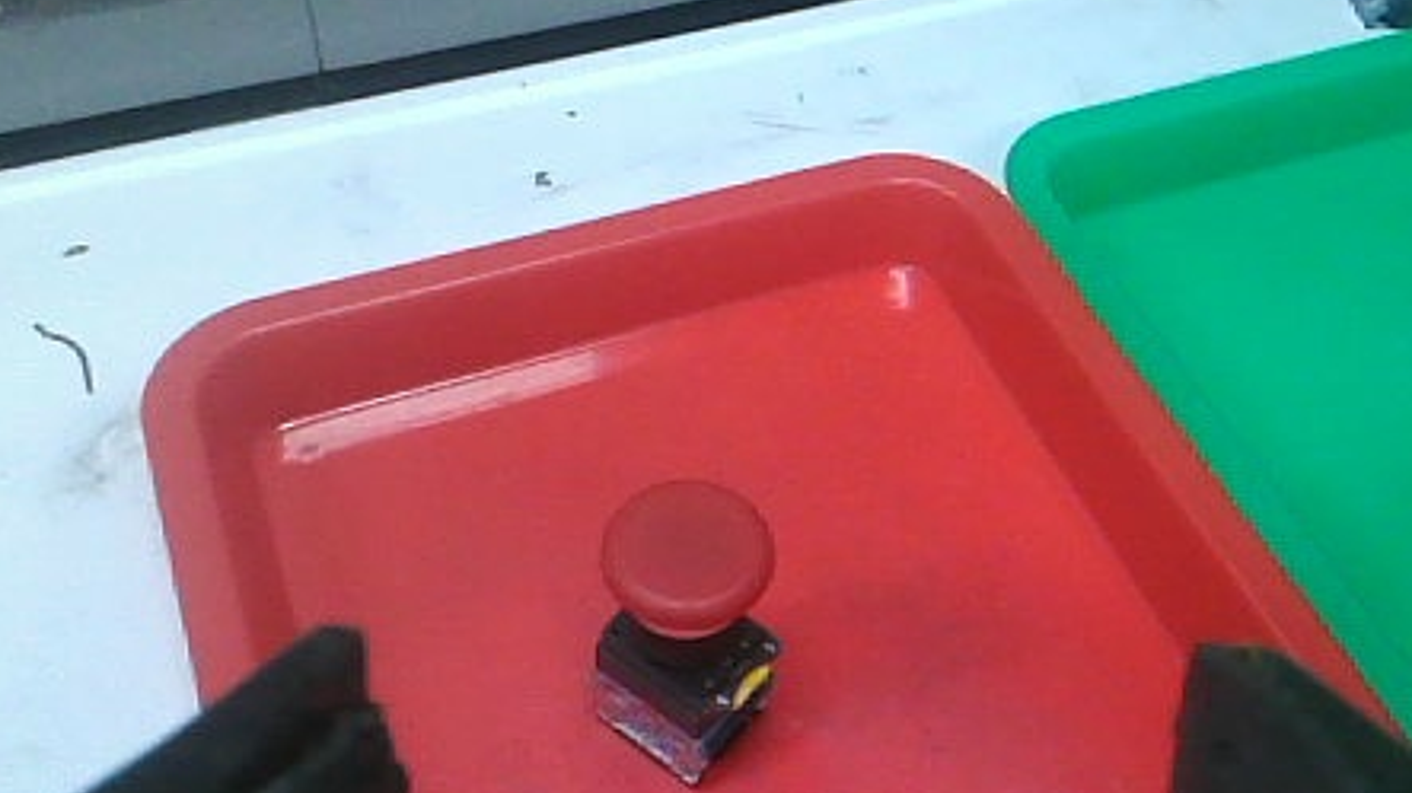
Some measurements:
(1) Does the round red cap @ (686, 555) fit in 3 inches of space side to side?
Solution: yes
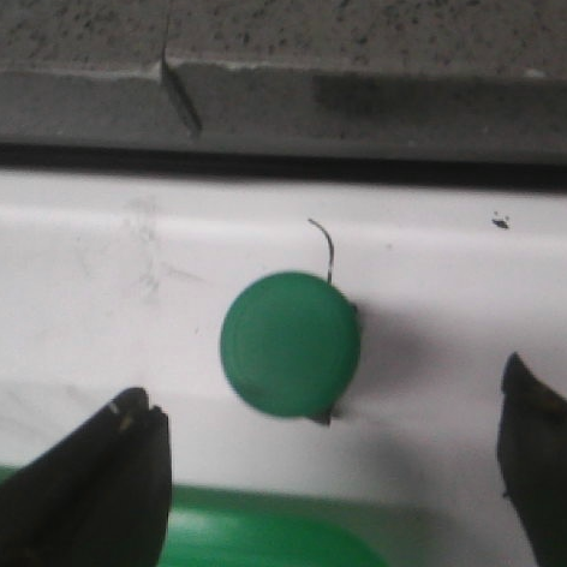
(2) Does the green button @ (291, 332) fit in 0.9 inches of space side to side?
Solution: no
